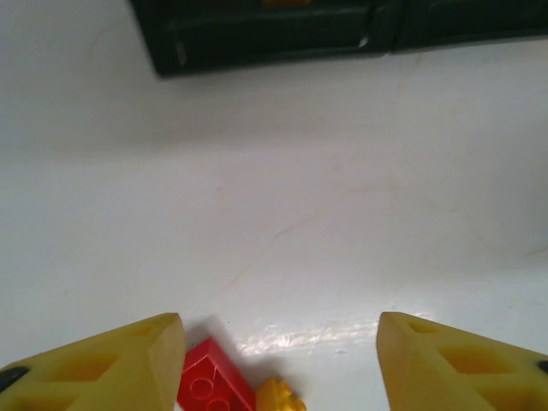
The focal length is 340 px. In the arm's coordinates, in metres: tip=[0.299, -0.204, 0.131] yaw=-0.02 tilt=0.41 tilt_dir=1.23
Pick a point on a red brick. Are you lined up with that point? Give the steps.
Red brick: at (210, 385)
Going straight down, the gripper lands at: (254, 250)
Gap right in the image ≈ -0.028 m
Gap up in the image ≈ -0.073 m
Image right, in the arm's axes = (cos(yaw), sin(yaw)) = (cos(-0.02), sin(-0.02)) = (1.000, -0.020)
Image up, in the arm's axes = (-sin(yaw), cos(yaw)) = (0.020, 1.000)
Move = gap right × image right + gap up × image up = -0.028 × (1.000, -0.020) + (-0.073) × (0.020, 1.000) = (-0.029, -0.072) m
Goal = tip + move = (0.299, -0.204) + (-0.029, -0.072) = (0.270, -0.276) m
Distance to move = √((-0.029)² + (-0.072)²) = 0.078 m
Lined up (within 0.02 m)? 0.078 ≥ 0.02, so no
